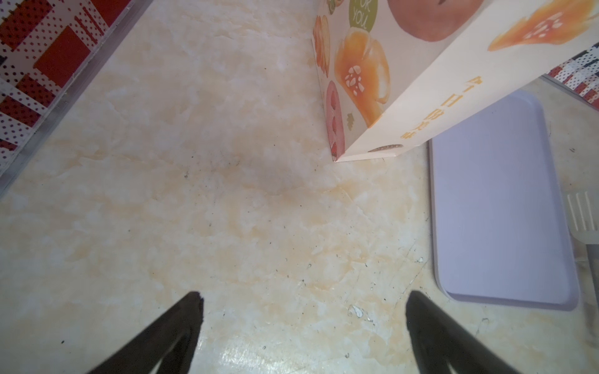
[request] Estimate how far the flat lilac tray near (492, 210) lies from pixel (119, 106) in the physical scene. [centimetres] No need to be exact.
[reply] 57 cm.
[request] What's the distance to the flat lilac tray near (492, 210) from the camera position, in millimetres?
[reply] 352 mm.
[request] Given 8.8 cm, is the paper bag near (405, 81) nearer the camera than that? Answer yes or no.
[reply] No.
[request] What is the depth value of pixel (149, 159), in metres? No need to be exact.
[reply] 0.26 m.
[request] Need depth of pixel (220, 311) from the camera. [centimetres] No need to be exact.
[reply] 24 cm.
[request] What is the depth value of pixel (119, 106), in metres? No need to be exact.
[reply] 0.27 m.
